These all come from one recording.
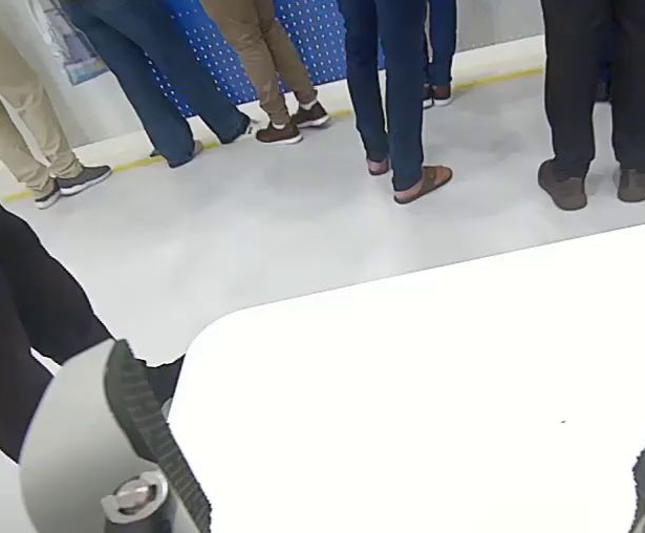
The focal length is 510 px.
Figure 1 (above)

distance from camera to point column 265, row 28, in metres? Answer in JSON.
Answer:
{"result_m": 2.26}
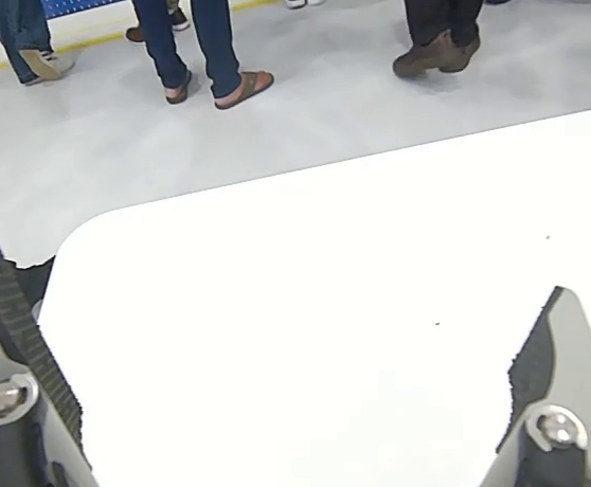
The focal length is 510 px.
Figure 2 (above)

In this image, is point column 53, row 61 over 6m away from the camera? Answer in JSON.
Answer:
{"result": false}
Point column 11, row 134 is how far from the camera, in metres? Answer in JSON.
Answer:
{"result_m": 2.08}
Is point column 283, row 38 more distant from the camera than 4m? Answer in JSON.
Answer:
{"result": false}
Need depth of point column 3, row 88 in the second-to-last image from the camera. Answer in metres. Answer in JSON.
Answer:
{"result_m": 2.49}
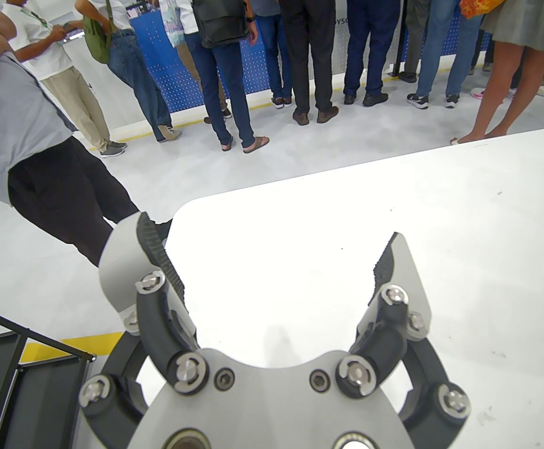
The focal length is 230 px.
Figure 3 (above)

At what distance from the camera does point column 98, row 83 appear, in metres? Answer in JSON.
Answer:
{"result_m": 2.42}
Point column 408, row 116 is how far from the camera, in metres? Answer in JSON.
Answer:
{"result_m": 1.86}
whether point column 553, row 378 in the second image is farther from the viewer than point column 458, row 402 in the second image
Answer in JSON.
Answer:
{"result": false}
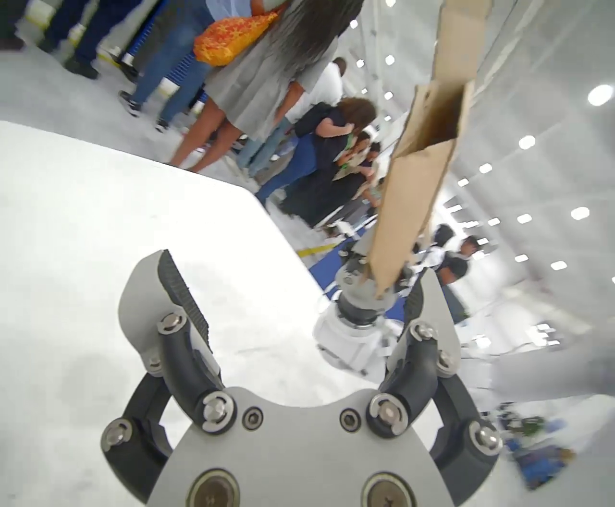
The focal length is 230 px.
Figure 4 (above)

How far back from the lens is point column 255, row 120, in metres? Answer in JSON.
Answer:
{"result_m": 1.41}
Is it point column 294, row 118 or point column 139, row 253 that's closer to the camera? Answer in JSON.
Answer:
{"result": "point column 139, row 253"}
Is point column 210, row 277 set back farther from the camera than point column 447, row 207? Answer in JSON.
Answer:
{"result": false}
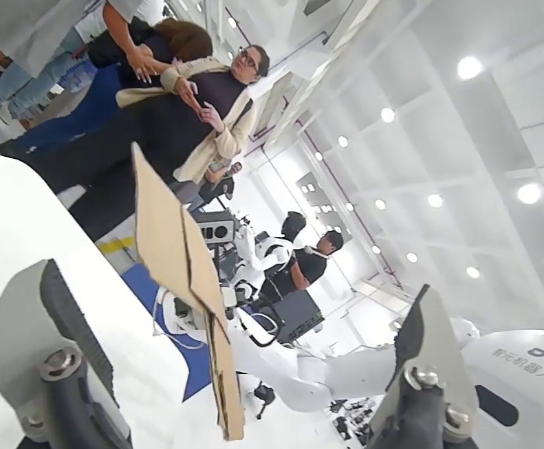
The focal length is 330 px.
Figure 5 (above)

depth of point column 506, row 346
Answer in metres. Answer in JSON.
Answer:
{"result_m": 0.40}
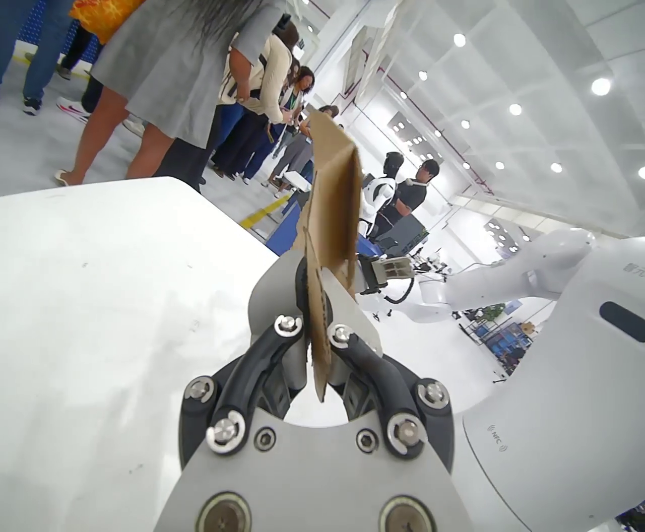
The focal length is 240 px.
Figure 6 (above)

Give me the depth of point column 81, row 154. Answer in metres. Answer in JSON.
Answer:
{"result_m": 1.14}
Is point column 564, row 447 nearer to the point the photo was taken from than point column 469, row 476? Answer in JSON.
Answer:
{"result": true}
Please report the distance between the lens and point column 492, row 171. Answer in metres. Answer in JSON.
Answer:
{"result_m": 5.76}
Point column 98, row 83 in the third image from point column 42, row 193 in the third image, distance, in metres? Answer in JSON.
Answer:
{"result_m": 2.74}
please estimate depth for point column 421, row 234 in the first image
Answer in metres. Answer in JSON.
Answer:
{"result_m": 1.74}
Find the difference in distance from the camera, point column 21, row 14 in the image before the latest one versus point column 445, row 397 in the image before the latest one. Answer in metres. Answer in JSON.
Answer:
{"result_m": 1.10}
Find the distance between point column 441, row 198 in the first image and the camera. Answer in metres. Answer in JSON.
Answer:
{"result_m": 1.89}
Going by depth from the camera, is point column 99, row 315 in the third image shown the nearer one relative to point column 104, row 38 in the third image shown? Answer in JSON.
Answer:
{"result": true}
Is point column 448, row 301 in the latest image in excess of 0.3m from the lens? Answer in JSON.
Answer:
{"result": true}
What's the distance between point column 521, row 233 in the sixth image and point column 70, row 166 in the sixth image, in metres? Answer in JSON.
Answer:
{"result_m": 7.97}
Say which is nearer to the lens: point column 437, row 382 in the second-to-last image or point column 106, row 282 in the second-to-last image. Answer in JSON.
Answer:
{"result": "point column 437, row 382 in the second-to-last image"}
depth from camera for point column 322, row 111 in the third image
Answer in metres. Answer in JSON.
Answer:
{"result_m": 1.98}
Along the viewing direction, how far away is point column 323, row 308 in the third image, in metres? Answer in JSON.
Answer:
{"result_m": 0.28}
